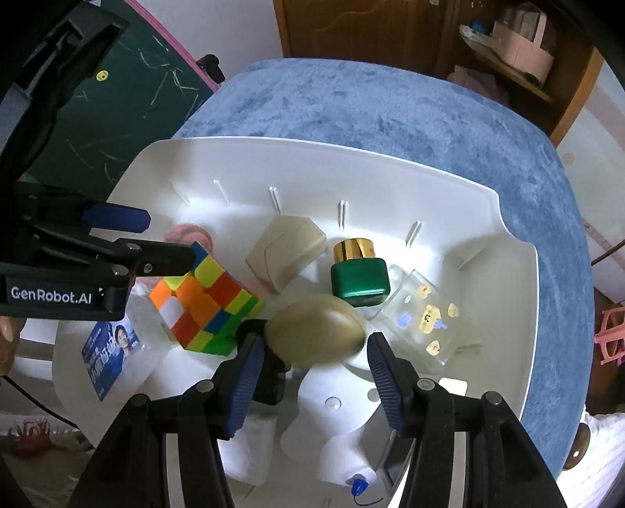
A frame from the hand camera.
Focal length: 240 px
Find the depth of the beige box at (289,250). roughly 0.174 m
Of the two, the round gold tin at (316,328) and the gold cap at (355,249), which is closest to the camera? the round gold tin
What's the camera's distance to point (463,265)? roughly 0.175 m
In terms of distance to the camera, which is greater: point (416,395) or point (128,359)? point (128,359)
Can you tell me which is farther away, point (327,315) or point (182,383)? point (182,383)
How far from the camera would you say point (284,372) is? roughly 0.157 m
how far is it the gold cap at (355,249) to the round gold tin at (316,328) roughly 0.066 m
